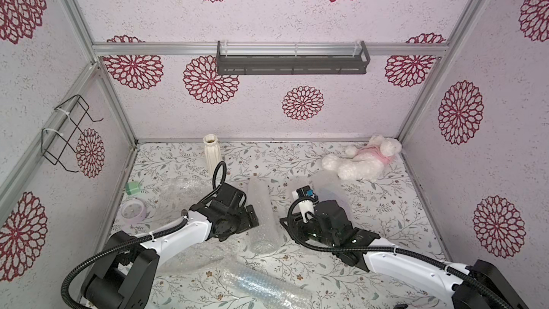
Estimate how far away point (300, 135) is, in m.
1.273
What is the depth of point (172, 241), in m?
0.526
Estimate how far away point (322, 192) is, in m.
1.034
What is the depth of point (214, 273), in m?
0.875
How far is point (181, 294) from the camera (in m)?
0.834
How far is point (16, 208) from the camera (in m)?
0.672
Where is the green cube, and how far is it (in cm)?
(132, 188), 106.5 cm
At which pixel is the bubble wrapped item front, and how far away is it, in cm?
(291, 303), 77.9 cm
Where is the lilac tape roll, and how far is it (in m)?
(134, 212), 0.984 m
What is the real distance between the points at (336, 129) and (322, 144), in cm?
9.9
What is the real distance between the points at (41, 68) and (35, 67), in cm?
2.4
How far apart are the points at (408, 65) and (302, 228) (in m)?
0.733
